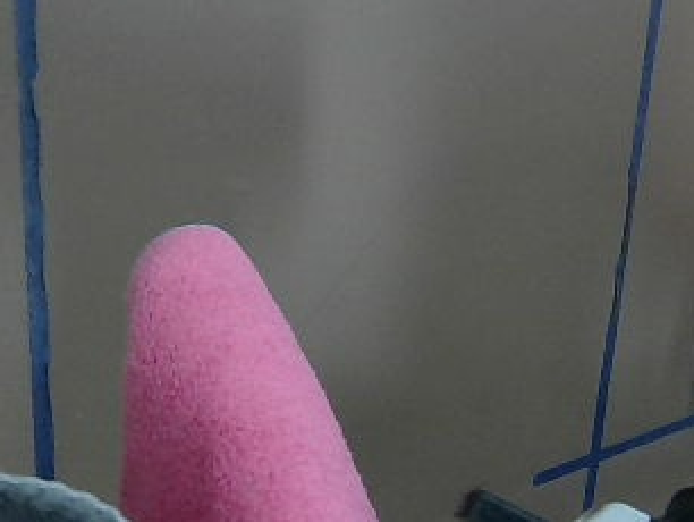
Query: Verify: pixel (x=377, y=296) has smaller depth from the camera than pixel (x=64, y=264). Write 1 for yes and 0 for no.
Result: 0
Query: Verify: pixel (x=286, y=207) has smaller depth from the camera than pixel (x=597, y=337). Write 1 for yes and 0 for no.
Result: 1
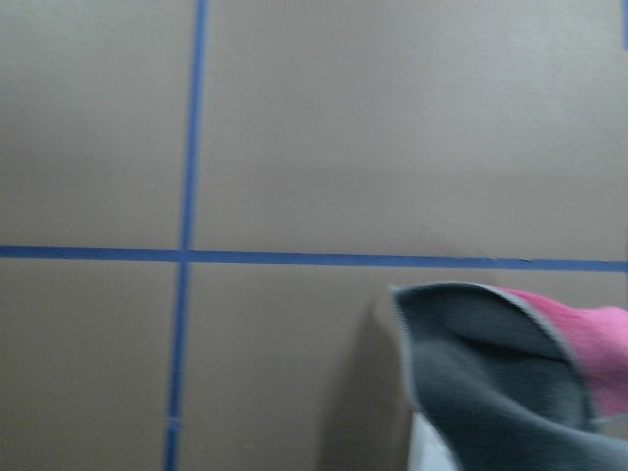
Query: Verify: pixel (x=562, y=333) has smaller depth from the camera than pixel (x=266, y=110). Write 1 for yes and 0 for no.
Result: 1
